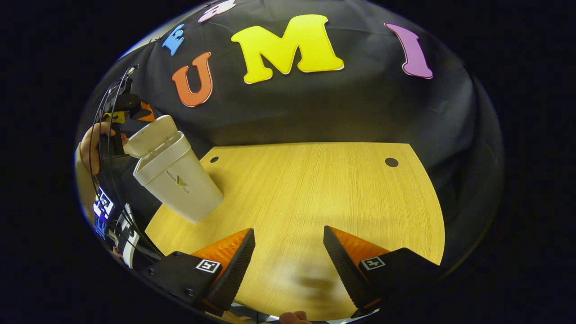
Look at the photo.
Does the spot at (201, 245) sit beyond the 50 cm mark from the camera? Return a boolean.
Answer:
False
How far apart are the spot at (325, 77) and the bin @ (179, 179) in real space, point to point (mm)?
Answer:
556 mm
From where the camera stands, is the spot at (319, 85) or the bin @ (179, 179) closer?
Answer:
The bin @ (179, 179)
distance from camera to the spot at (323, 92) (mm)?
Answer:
410 mm
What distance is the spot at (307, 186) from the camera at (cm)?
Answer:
43.7 cm
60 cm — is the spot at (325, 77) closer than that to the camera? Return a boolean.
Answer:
True
